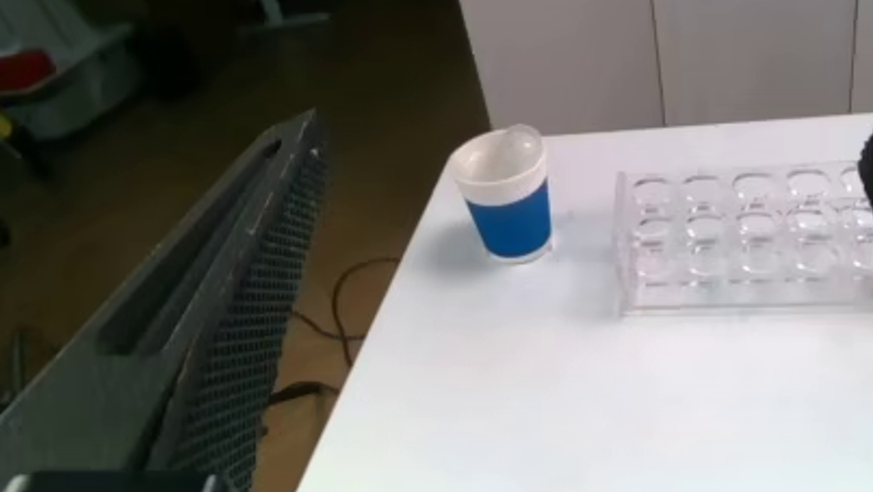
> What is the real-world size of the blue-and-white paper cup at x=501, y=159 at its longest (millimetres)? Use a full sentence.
Physically, the blue-and-white paper cup at x=501, y=159 is about 108 millimeters in length.
